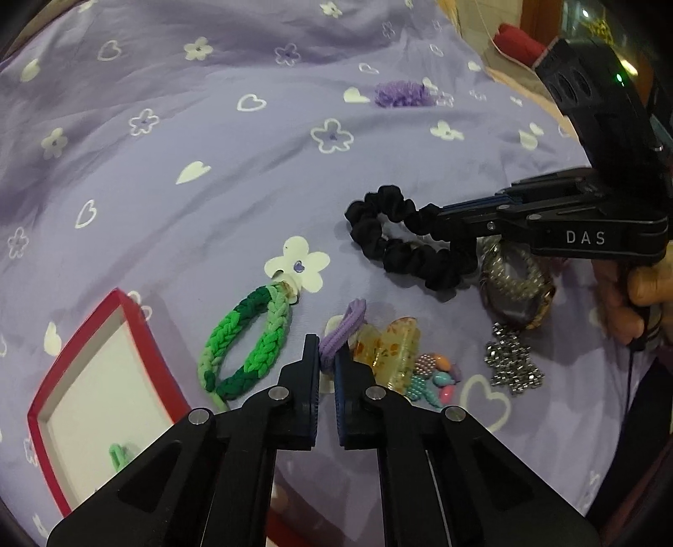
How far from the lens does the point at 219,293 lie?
16.7 centimetres

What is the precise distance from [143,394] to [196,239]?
0.409 feet

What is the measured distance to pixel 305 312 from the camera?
0.519ft

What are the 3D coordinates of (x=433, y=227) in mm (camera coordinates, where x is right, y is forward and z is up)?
(71, 157, 33)

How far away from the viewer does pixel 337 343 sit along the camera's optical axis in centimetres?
11.1

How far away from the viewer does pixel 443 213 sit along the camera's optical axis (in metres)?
0.152

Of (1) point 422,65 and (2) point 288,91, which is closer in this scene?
(2) point 288,91

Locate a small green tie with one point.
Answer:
(120, 455)

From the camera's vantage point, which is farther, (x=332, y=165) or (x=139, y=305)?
(x=332, y=165)

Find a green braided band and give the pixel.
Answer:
[248, 345]

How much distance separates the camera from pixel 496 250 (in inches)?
6.48

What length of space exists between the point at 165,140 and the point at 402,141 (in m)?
0.270

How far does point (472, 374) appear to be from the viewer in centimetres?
13.0

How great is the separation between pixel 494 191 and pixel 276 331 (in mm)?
230

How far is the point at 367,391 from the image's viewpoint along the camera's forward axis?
81mm

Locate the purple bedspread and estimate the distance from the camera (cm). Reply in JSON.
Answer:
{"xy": [210, 126], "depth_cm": 24.9}

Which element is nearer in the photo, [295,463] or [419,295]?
[295,463]

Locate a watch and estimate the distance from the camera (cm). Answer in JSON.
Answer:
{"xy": [513, 286], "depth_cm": 15.0}

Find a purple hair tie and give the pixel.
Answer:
[343, 326]

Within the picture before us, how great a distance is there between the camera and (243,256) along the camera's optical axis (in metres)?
0.177

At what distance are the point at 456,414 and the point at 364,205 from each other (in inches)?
5.49

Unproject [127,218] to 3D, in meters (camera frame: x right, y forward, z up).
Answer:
(-0.190, 0.193, 0.056)
